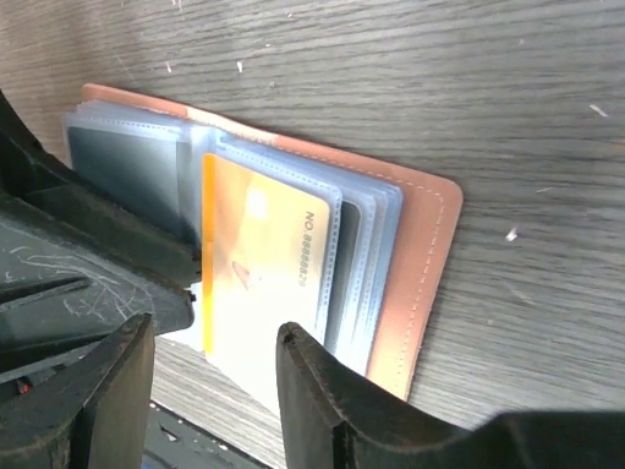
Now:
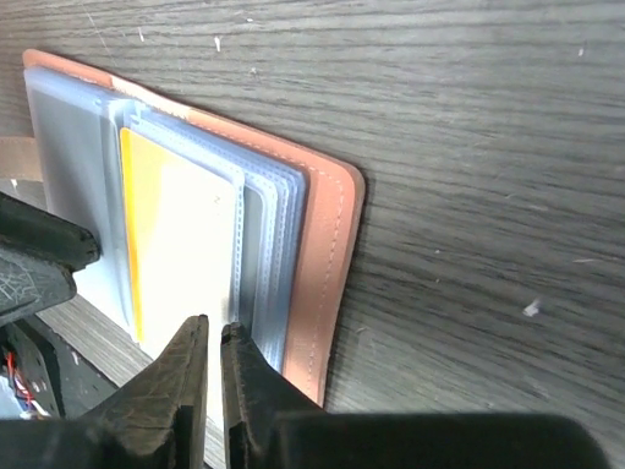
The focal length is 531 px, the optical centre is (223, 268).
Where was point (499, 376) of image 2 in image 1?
[493, 295]
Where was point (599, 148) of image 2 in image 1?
[543, 106]
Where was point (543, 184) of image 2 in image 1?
[508, 138]
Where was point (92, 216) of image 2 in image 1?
hidden
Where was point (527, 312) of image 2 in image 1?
[508, 238]
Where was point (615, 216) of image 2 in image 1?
[561, 152]
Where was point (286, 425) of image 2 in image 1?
on the gripper
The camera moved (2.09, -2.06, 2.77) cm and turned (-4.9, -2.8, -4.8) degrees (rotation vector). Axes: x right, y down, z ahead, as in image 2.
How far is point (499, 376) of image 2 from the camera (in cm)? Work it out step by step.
In image 1: (493, 295)
Lens distortion: small
Corrected for the turn = (493, 295) rotated by (4.9, 2.8, 4.8) degrees = (524, 274)
Parallax in y = 274 - 376 = -102 px
Pixels from centre = 274 - 268 = 6 px
Depth = (focal length * move down - pixels from centre * move ahead) / parallax = (531 * (-2.06) - 6 * 2.77) / (-102) = (-1093.86 - 16.62) / (-102) = -1110.48 / (-102) = 10.9 cm
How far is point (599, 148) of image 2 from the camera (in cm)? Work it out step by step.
In image 1: (543, 106)
Lens distortion: small
Corrected for the turn = (543, 106) rotated by (4.9, 2.8, 4.8) degrees = (605, 79)
Parallax in y = 79 - 148 = -69 px
Pixels from centre = 79 - 268 = -189 px
Depth = (focal length * move down - pixels from centre * move ahead) / parallax = (531 * (-2.06) - (-189) * 2.77) / (-69) = (-1093.86 - (-523.53)) / (-69) = -570.33 / (-69) = 8.3 cm
